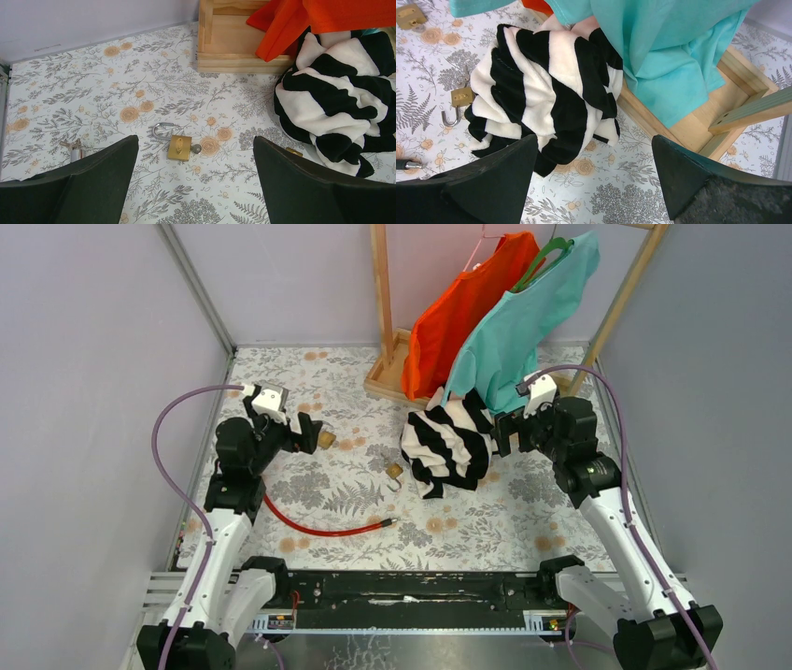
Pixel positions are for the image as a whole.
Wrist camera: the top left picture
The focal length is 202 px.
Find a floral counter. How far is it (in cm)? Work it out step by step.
Position in the image: (70, 93)
Edge pixels: (6, 123), (278, 123)
Apparent size = 278 - 6 = 272 px
True size ~ 56.9 cm
Distance = focal length * true size / apparent size = 202 * 56.9 / 272 = 42.3 cm
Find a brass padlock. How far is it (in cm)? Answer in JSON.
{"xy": [179, 147], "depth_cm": 37.3}
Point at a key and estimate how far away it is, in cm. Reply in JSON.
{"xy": [196, 149], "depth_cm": 38.4}
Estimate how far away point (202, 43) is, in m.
0.462
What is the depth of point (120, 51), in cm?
51.9
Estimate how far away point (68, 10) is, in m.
0.459
